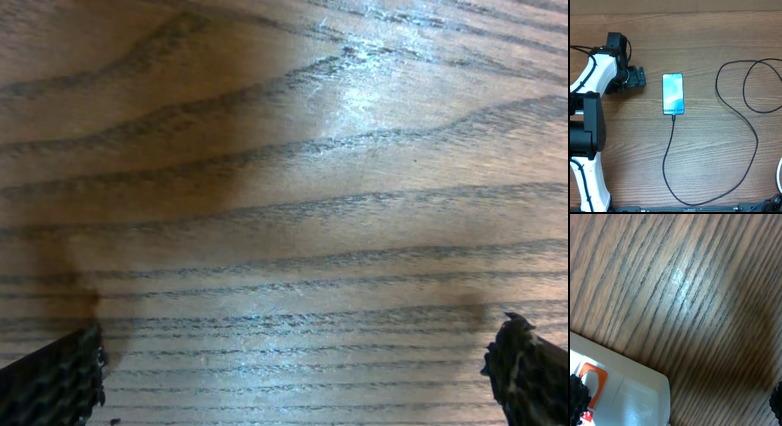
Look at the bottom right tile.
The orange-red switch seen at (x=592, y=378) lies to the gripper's left.
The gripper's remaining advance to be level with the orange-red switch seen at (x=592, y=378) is 9 mm.
